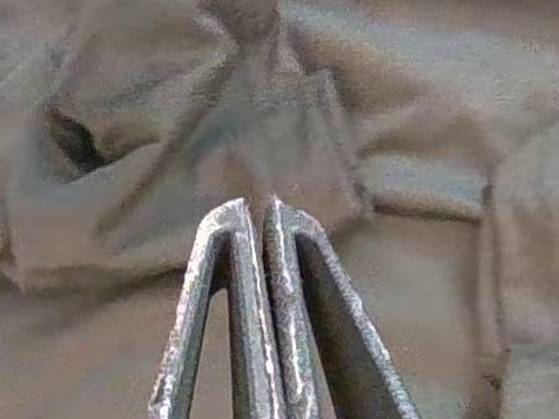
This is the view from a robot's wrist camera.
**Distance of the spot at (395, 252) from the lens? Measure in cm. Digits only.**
24.3

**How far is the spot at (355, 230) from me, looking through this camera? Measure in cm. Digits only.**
24.9

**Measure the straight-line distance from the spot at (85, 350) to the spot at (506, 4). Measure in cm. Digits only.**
18.4

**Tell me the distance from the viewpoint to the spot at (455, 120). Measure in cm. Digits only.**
25.2

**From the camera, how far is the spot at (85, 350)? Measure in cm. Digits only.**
24.8

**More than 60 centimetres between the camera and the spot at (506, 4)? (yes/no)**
no

